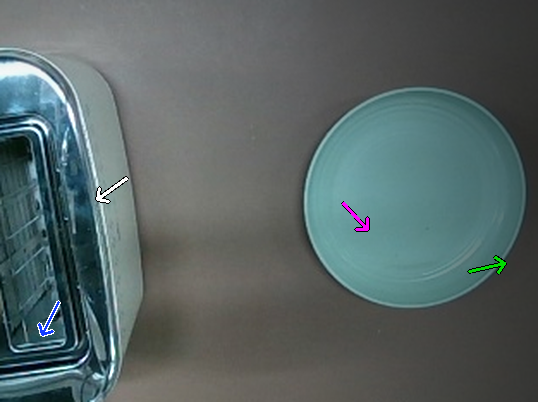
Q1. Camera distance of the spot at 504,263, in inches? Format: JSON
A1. {"result_in": 25.2}

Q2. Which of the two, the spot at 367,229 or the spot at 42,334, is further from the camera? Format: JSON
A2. {"result": "spot at 367,229"}

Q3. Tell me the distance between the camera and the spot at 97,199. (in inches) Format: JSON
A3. {"result_in": 16.4}

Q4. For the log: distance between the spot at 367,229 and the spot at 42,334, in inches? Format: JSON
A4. {"result_in": 12.0}

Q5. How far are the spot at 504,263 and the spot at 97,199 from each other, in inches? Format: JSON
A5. {"result_in": 15.7}

